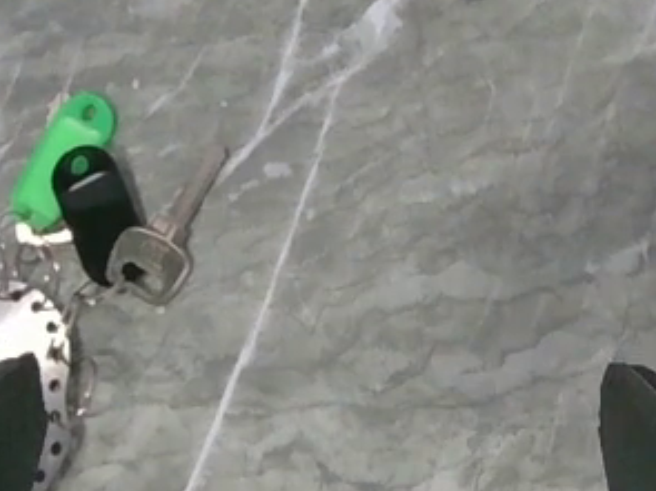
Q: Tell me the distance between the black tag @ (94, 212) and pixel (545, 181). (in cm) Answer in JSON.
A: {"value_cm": 14.0}
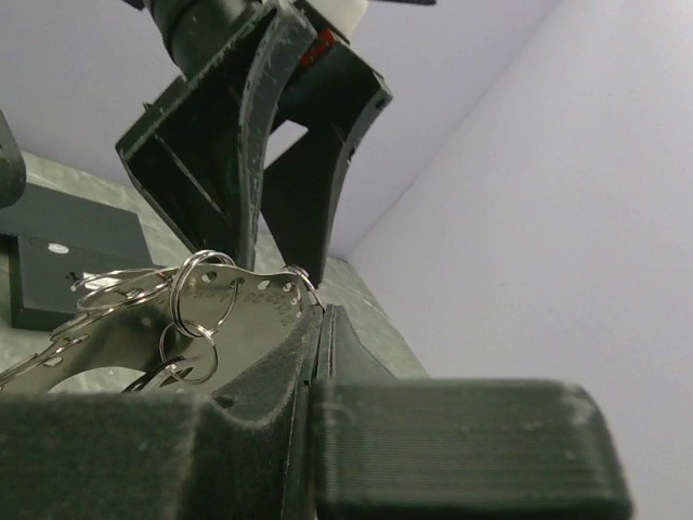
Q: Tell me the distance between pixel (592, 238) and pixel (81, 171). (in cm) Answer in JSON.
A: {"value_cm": 77.3}
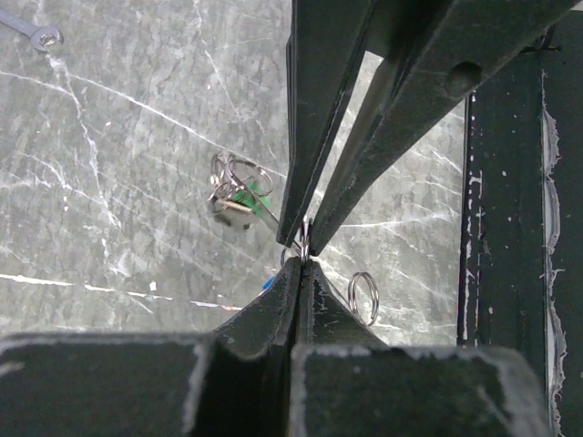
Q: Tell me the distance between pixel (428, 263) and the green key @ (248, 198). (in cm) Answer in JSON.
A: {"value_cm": 16.6}
